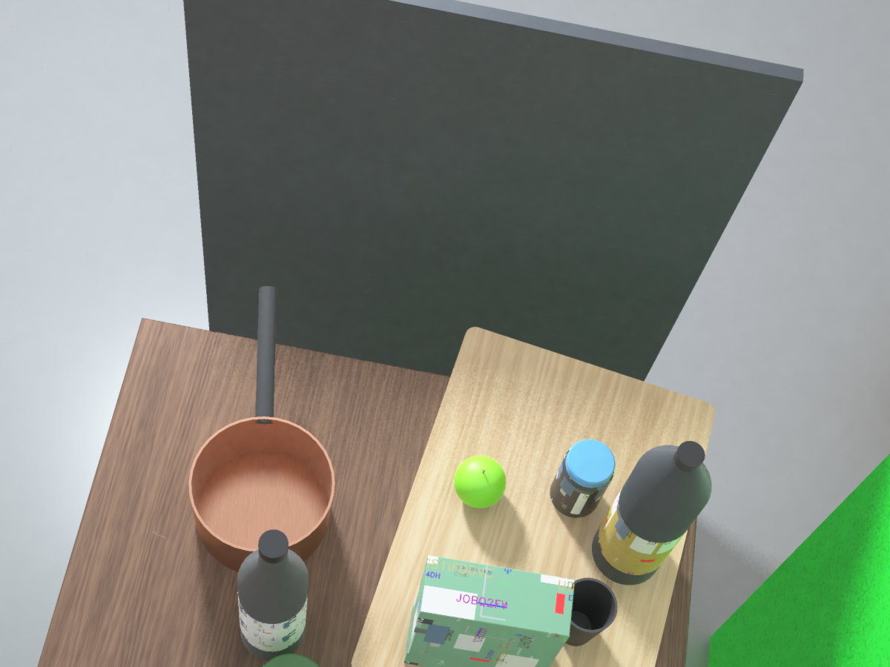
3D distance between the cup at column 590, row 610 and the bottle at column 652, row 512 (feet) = 0.7
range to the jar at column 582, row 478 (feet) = 5.6
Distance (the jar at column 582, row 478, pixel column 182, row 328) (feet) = 1.8
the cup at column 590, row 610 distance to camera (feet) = 5.6
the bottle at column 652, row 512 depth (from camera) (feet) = 5.1
